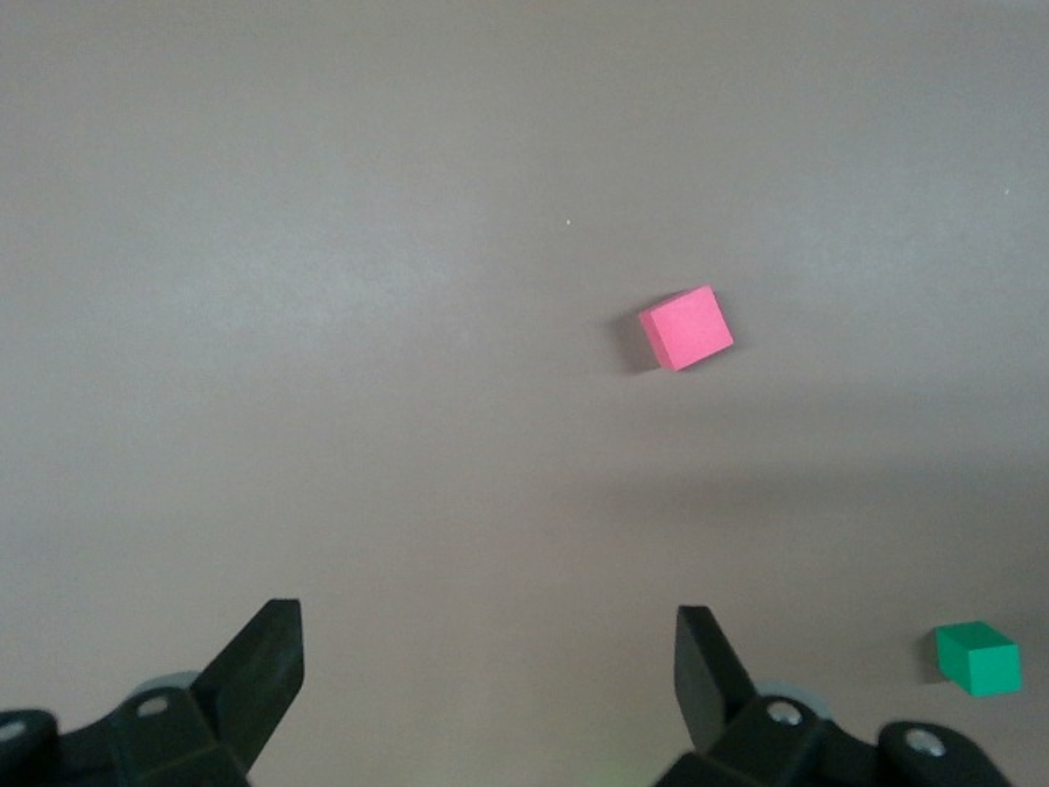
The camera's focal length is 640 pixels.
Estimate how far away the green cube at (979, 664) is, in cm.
61.4
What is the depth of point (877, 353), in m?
0.64
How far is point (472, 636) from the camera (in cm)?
66.7
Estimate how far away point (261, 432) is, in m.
0.64
